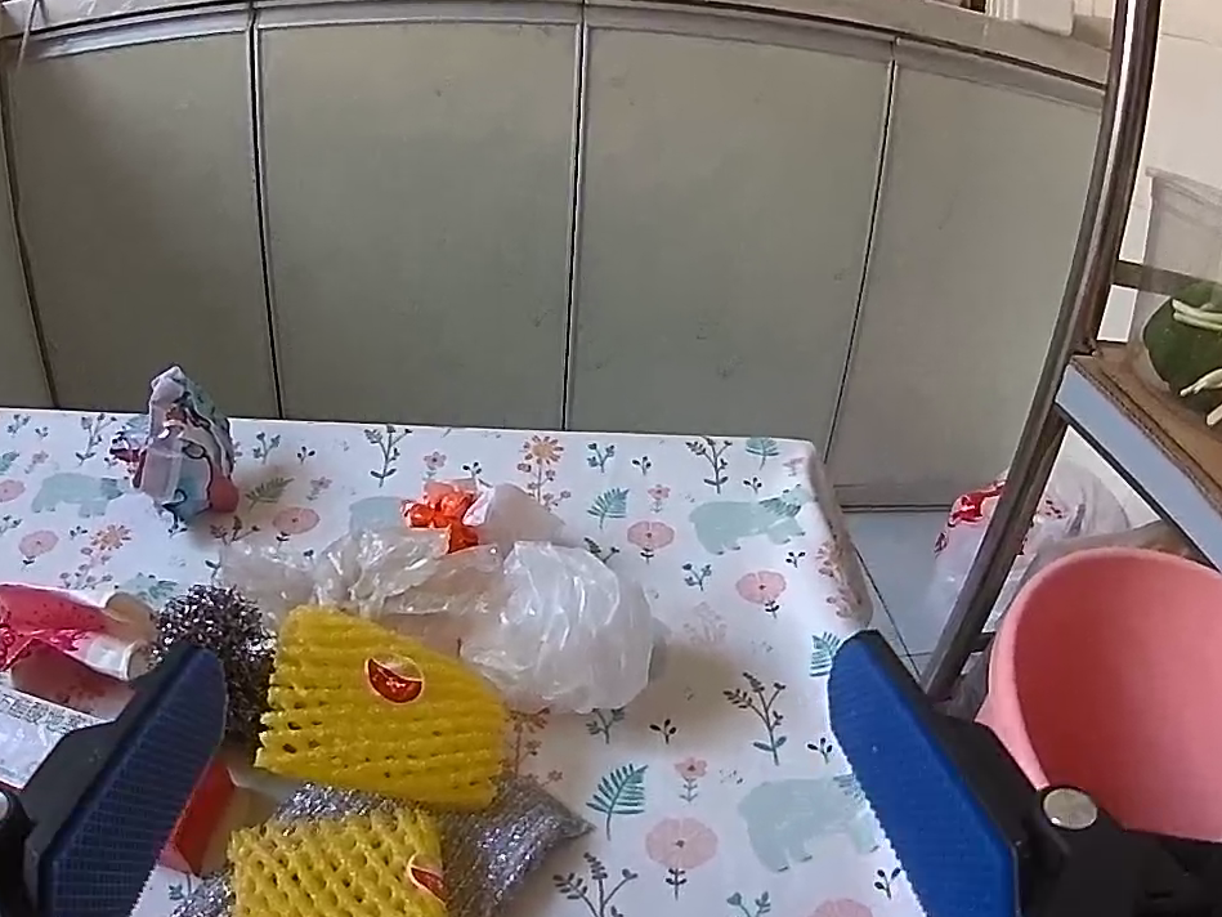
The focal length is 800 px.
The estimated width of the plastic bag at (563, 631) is 6.2 cm.
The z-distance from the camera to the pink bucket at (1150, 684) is 30.0 cm.
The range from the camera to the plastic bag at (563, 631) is 25.3 cm.
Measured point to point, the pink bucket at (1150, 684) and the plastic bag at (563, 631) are 32.1 cm apart.
